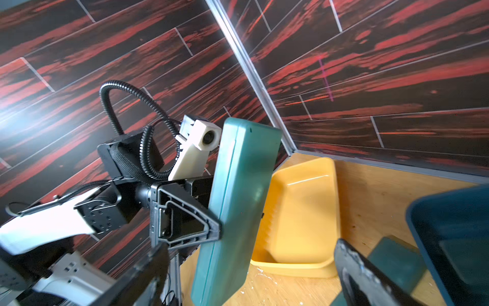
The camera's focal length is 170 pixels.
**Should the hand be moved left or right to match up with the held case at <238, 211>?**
left

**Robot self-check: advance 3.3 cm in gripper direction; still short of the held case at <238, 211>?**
yep

